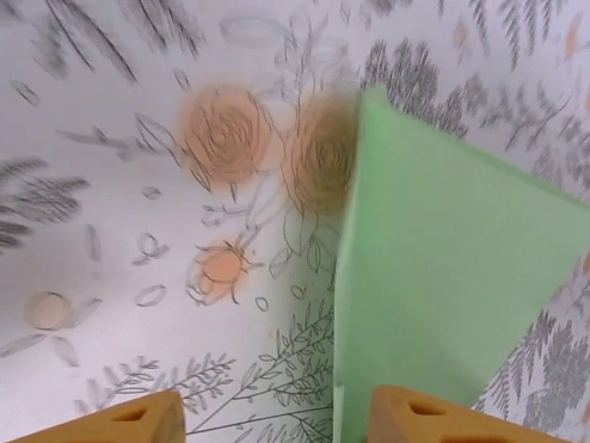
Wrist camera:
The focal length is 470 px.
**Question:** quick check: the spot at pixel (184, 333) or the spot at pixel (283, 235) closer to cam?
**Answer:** the spot at pixel (184, 333)

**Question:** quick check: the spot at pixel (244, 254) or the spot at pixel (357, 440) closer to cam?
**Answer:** the spot at pixel (244, 254)

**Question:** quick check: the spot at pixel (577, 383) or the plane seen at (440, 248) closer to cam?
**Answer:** the plane seen at (440, 248)

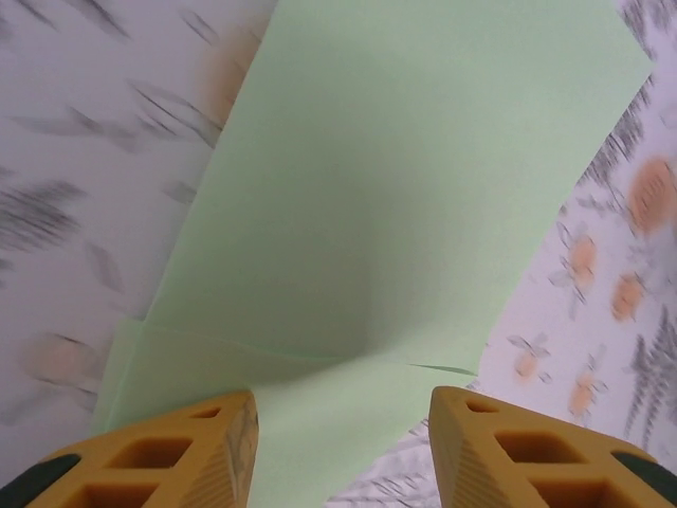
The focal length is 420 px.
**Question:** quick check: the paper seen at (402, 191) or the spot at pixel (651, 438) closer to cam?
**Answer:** the paper seen at (402, 191)

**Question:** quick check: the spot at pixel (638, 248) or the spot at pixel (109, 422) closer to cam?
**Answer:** the spot at pixel (109, 422)

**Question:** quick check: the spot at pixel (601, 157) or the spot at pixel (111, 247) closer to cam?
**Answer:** the spot at pixel (111, 247)

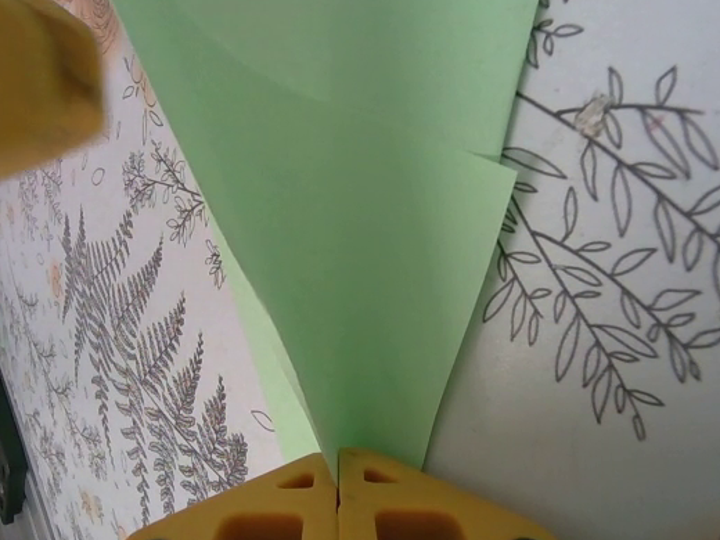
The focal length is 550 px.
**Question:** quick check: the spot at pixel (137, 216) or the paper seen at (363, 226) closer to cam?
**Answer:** the paper seen at (363, 226)

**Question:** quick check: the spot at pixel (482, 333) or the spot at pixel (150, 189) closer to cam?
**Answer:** the spot at pixel (482, 333)

